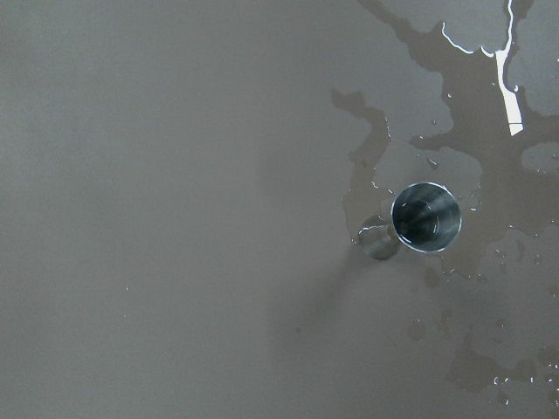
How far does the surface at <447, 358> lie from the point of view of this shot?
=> 0.365 metres.
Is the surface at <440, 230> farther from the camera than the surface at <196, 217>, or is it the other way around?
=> The surface at <196, 217>.
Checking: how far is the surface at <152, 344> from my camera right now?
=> 0.363 metres.
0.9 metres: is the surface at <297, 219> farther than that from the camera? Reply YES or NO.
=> NO.
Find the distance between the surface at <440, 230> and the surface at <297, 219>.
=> 0.140 metres.
